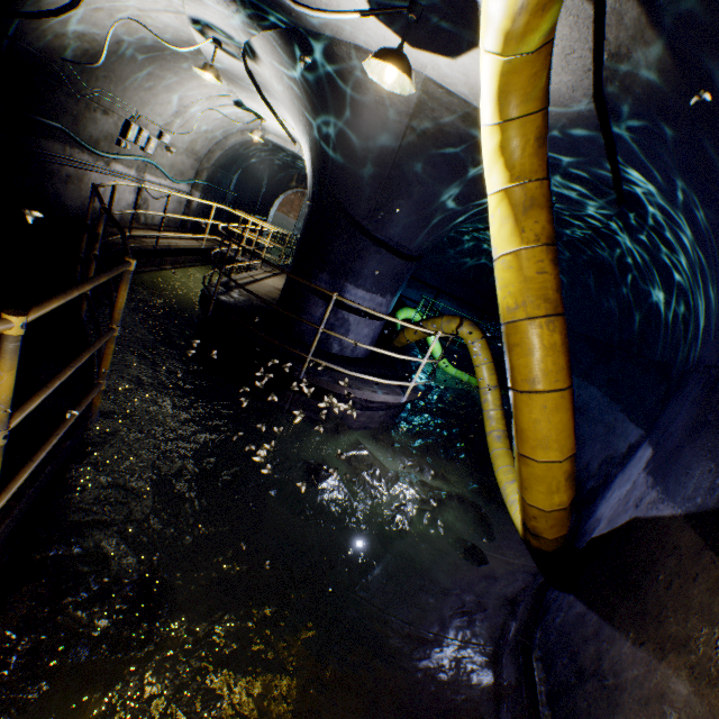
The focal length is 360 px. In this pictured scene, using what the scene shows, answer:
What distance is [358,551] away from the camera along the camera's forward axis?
3.97m

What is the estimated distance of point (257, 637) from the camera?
277cm

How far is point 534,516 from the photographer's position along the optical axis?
298 centimetres

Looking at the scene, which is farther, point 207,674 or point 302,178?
point 302,178

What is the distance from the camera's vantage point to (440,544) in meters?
4.43

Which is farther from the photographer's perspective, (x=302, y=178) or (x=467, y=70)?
(x=302, y=178)

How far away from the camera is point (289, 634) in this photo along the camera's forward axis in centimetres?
289

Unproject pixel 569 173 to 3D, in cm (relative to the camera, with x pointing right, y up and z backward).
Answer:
(256, 227, -440)

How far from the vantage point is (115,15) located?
5.23 meters

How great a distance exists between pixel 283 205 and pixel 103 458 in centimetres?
3086

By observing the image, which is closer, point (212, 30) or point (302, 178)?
point (212, 30)

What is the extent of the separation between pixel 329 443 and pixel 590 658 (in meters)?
3.72

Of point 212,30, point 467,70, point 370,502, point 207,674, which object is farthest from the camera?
point 212,30

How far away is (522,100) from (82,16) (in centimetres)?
642

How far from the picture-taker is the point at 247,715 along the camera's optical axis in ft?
7.68

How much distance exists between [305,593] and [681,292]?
5.86 m

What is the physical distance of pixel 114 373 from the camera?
500cm

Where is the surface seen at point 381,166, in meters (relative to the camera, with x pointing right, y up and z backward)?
(0.32, 2.78, -5.18)

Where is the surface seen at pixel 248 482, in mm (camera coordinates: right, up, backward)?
(-1273, -1416, -4137)

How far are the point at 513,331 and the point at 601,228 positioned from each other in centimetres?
505

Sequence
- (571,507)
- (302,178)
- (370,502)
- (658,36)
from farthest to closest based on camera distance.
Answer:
(302,178), (370,502), (571,507), (658,36)

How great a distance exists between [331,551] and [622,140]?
5.00 m

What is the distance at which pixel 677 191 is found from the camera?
3332 mm
